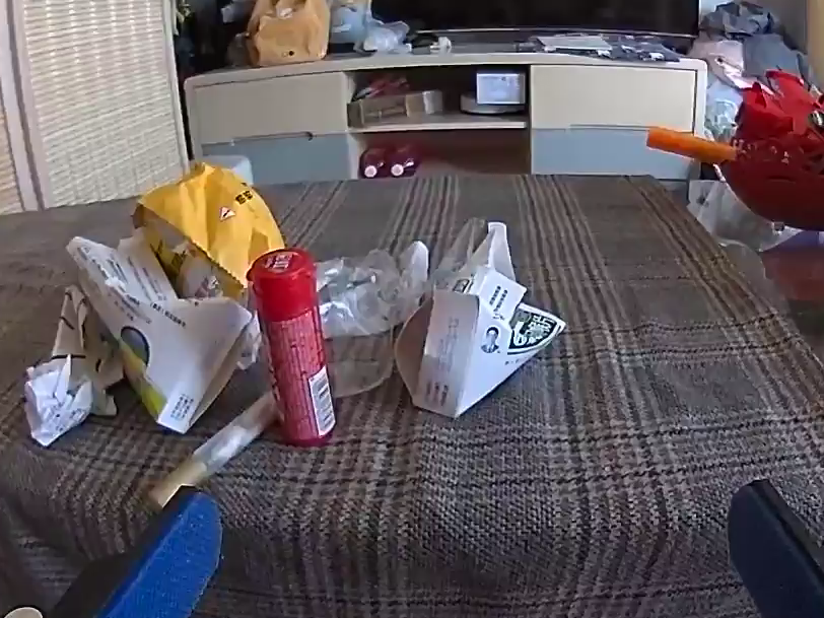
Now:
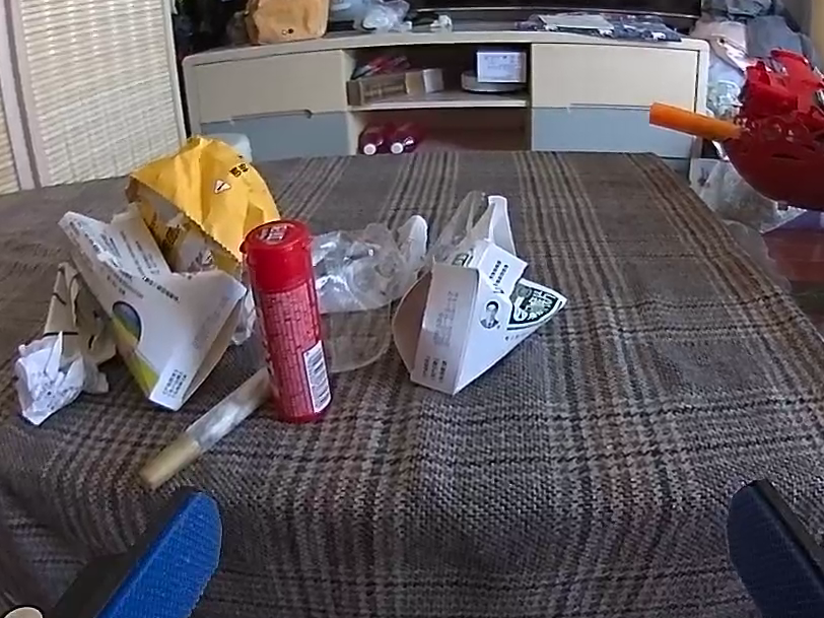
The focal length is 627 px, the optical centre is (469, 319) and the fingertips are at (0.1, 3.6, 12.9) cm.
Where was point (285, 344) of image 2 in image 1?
[291, 370]
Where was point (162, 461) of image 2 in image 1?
[170, 482]
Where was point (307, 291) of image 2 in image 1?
[312, 318]
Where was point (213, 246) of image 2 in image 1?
[219, 272]
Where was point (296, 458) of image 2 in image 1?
[302, 480]
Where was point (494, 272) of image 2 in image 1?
[494, 298]
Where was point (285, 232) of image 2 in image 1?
[290, 261]
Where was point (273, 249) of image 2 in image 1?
[278, 277]
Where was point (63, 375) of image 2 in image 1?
[71, 398]
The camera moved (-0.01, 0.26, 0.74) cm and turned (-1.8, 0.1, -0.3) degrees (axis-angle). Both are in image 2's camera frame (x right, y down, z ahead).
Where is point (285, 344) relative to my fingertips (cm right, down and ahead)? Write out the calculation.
Same point in image 1: (291, 370)
Lens distortion: small
With the camera's turn undone = (291, 370) rotated by (1.8, -0.1, 0.3) degrees = (290, 349)
Parallax in x = 290 - 285 = 5 px, too small to triangulate
Depth by eye: about 26.3 cm
Right of the camera: about -8.0 cm
Down from the camera: about 1.1 cm
Offset = (right, down, depth) - fingertips = (-8.0, 1.1, 26.3) - (0.1, 3.6, 12.9) = (-8.1, -2.5, 13.4) cm
Between the fingers? no
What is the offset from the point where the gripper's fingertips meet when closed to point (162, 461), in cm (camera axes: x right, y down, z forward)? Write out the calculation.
Same point in image 1: (170, 482)
Lens distortion: too large to triangulate
Depth by eye: about 24.6 cm
Right of the camera: about -13.4 cm
Down from the camera: about 6.2 cm
Offset = (right, down, depth) - fingertips = (-13.4, 6.2, 24.6) - (0.1, 3.6, 12.9) = (-13.5, 2.6, 11.7) cm
Between the fingers? no
